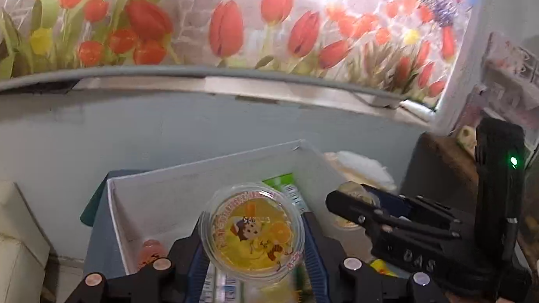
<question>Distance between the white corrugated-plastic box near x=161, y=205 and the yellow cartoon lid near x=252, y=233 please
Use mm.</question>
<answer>It comes to 215 millimetres.</answer>
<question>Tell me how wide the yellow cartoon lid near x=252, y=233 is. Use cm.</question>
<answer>About 5 centimetres, judging by the image.</answer>
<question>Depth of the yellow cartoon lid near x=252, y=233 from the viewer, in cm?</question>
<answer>Close to 10 centimetres.</answer>
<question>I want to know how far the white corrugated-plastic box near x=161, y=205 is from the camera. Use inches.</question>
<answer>11 inches or so.</answer>
